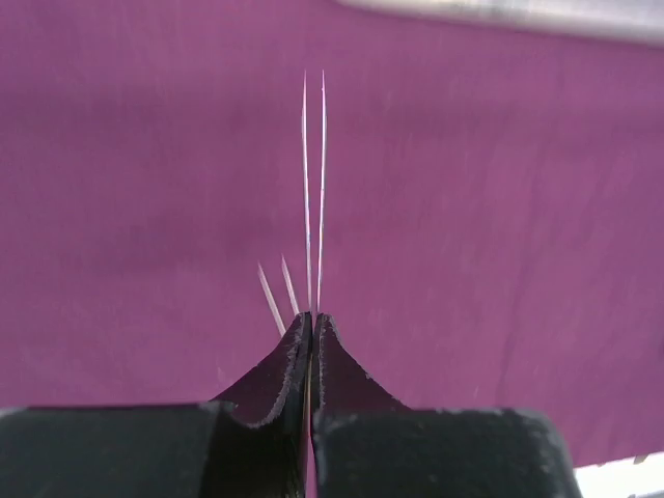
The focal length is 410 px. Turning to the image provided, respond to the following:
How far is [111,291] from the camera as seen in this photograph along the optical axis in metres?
0.197

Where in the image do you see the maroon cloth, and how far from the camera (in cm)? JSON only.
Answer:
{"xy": [498, 208], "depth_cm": 21.8}

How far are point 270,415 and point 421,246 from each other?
16.5cm

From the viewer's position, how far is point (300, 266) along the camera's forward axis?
0.689ft

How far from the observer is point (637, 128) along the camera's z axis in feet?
0.707

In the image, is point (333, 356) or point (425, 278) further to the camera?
point (425, 278)

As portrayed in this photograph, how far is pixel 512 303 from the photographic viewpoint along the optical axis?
0.244m

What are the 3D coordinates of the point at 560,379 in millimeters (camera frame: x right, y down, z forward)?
(153, 87, 276)

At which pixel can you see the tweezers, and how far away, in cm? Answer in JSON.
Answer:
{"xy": [323, 187], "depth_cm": 19.7}

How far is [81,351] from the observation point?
205 millimetres

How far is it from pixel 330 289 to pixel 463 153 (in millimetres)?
98

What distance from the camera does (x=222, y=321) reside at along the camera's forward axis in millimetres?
214

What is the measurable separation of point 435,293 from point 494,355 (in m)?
0.066

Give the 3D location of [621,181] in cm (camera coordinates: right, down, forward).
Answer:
(16.0, -4.0, 22.6)

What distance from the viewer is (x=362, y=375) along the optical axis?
9.0 centimetres

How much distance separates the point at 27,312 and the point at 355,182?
0.171 meters

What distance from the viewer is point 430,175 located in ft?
0.670

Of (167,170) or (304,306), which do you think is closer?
(167,170)
